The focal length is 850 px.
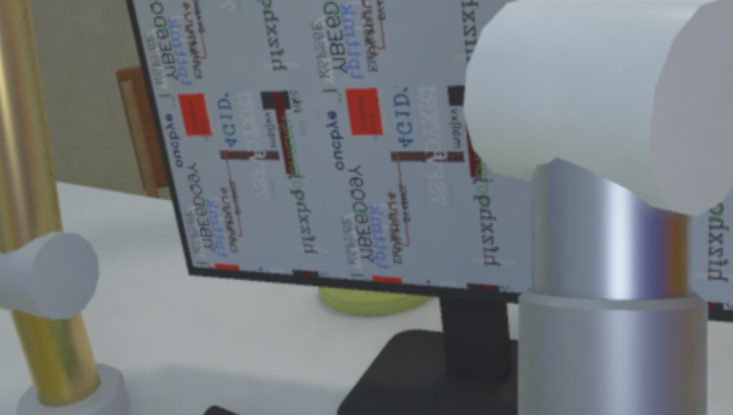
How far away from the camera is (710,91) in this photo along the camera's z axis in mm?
278

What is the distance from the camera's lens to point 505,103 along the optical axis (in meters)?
0.302

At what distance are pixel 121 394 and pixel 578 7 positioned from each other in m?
0.644

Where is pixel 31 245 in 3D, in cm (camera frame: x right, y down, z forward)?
(-29.0, 3.3, 72.5)

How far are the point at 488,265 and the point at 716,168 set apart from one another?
0.432 metres

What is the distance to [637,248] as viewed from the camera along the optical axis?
0.926 feet

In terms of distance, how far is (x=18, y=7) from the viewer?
0.697 meters

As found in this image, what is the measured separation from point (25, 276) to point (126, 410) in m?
0.180

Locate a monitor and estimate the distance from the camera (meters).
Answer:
(369, 139), 0.718 meters

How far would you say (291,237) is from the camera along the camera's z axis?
0.792 meters

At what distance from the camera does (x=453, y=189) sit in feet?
2.309

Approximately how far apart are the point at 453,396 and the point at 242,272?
239 millimetres

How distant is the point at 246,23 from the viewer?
2.376ft

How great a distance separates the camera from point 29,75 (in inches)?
27.99

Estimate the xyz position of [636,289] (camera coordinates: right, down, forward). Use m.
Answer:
(0.089, 0.027, 0.282)
